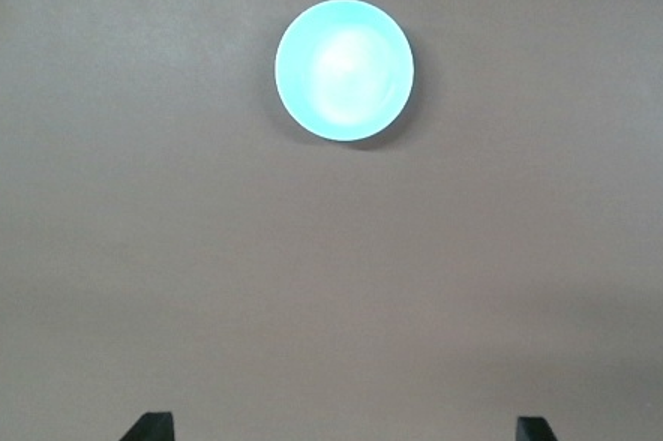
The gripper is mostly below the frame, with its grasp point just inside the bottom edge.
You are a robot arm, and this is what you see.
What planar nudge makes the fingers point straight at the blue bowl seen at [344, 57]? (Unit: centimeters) left 2.7 centimeters / up 16.3 centimeters
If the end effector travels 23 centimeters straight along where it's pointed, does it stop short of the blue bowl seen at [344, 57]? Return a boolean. true
